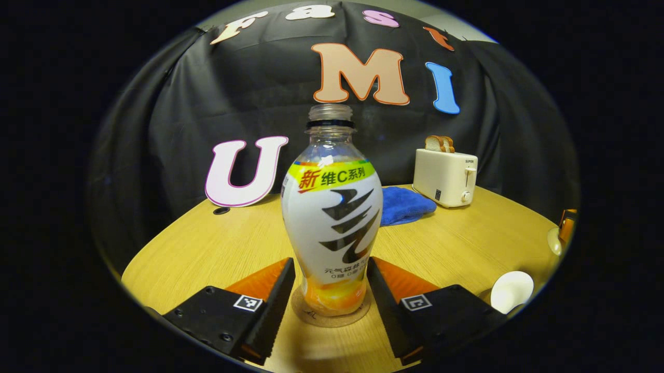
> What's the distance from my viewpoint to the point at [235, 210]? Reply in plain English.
The point at [235, 210] sits 42.3 centimeters from the camera.
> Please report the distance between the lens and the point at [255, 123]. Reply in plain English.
Relative to the camera, the point at [255, 123] sits at a depth of 53.2 centimeters.
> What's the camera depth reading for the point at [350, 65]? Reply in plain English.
The point at [350, 65] appears at a camera distance of 48.2 centimeters.
